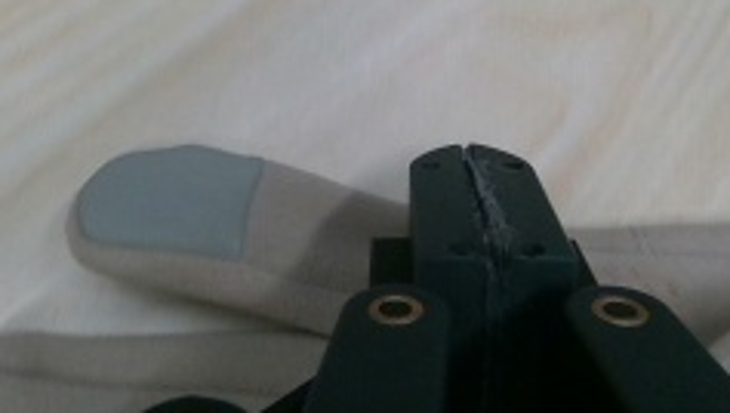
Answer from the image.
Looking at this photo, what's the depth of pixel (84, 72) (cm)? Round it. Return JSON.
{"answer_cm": 12}
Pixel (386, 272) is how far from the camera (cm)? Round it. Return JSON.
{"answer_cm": 9}
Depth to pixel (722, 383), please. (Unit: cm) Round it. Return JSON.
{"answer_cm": 6}
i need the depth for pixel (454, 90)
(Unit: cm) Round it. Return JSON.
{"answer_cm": 13}
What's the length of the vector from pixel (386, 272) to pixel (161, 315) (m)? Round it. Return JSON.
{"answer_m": 0.03}
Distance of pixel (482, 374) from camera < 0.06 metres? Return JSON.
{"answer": false}
